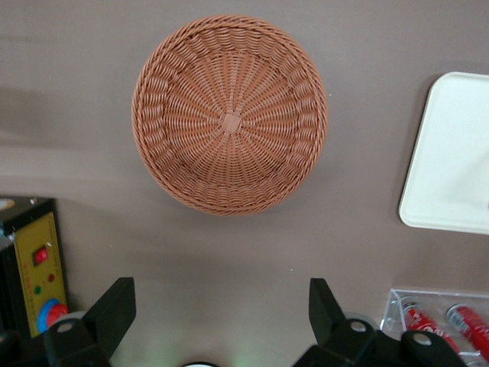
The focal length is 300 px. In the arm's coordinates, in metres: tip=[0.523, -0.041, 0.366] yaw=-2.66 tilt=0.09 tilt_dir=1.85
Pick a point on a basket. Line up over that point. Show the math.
Basket: at (229, 115)
Where the gripper would land: (241, 166)
Offset right in the image ≈ -0.019 m
Offset up in the image ≈ 0.085 m
Image right, in the arm's axes = (cos(yaw), sin(yaw)) = (cos(-2.66), sin(-2.66)) = (-0.886, -0.463)
Image up, in the arm's axes = (-sin(yaw), cos(yaw)) = (0.463, -0.886)
Move = offset right × image right + offset up × image up = -0.019 × (-0.886, -0.463) + 0.085 × (0.463, -0.886) = (0.056, -0.067) m
Target = tip + move = (0.523, -0.041) + (0.056, -0.067) = (0.579, -0.108) m
Distance to move = √(0.056² + (-0.067)²) = 0.087 m
Lined up before the move (within 0.02 m)? 0.087 ≥ 0.02, so no
